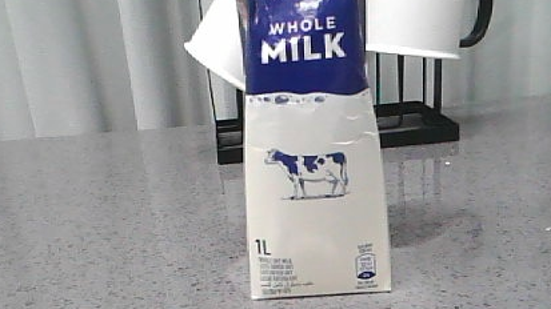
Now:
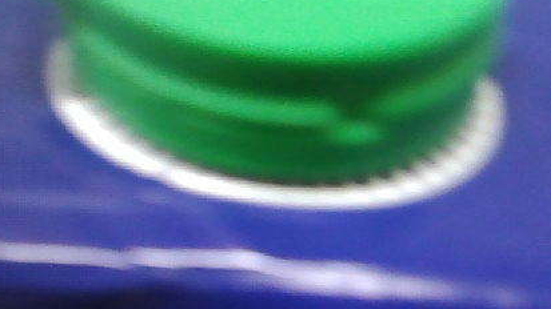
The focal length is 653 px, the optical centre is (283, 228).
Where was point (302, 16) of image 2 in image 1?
out of view
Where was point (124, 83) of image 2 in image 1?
out of view
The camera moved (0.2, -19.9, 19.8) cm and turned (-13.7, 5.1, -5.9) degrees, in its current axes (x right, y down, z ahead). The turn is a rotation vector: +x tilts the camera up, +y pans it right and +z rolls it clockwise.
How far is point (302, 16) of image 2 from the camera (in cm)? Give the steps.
Same point in image 1: out of view, so can't triangulate
Estimated depth ≈ 7.3 cm
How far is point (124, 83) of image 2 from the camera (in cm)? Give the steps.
Same point in image 1: out of view, so can't triangulate
Estimated depth ≈ 7.5 cm
